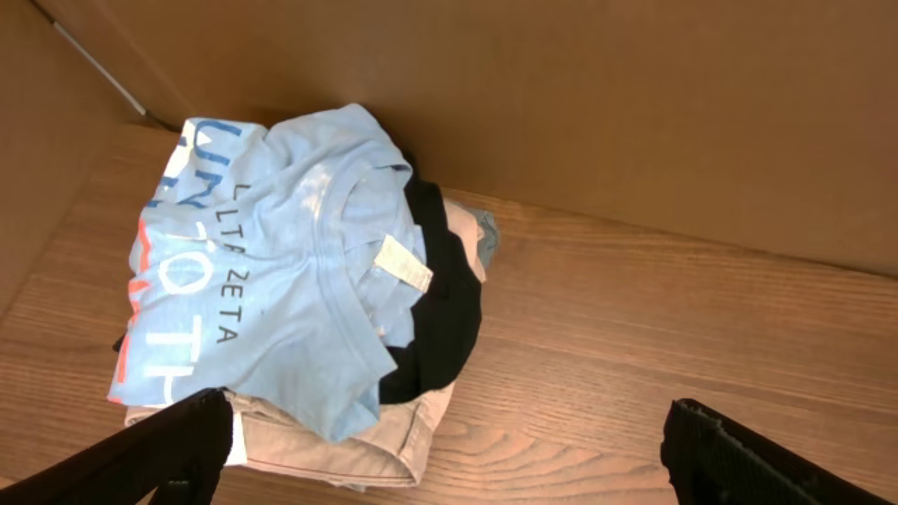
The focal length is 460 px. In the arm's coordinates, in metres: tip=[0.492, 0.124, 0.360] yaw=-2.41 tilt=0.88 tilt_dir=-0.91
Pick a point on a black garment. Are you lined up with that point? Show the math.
Black garment: pixel (431, 359)
Spot straight below the gripper: (417, 444)
Error right in the picture ≈ 0.008 m
Error up in the picture ≈ 0.061 m
Picture right, in the arm's axes = (cos(yaw), sin(yaw)) = (cos(-2.41), sin(-2.41)) = (-0.744, -0.668)
Picture up, in the arm's axes = (-sin(yaw), cos(yaw)) = (0.668, -0.744)
Move = error right × picture right + error up × picture up = 0.008 × (-0.744, -0.668) + 0.061 × (0.668, -0.744) = (0.035, -0.051) m
Goal = tip + move = (0.492, 0.124) + (0.035, -0.051) = (0.527, 0.073) m
Distance to move = √(0.035² + (-0.051)²) = 0.062 m
Lined up (within 0.02 m)? 0.062 ≥ 0.02, so no
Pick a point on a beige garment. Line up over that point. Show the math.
Beige garment: pixel (379, 460)
Spot straight below the gripper: (417, 444)
Error right in the picture ≈ -0.030 m
Error up in the picture ≈ -0.012 m
Picture right, in the arm's axes = (cos(yaw), sin(yaw)) = (cos(-2.41), sin(-2.41)) = (-0.744, -0.668)
Picture up, in the arm's axes = (-sin(yaw), cos(yaw)) = (0.668, -0.744)
Move = error right × picture right + error up × picture up = -0.030 × (-0.744, -0.668) + (-0.012) × (0.668, -0.744) = (0.014, 0.029) m
Goal = tip + move = (0.492, 0.124) + (0.014, 0.029) = (0.506, 0.153) m
Distance to move = √(0.014² + 0.029²) = 0.032 m
Lined up to begin with (within 0.02 m)? 0.032 ≥ 0.02, so no
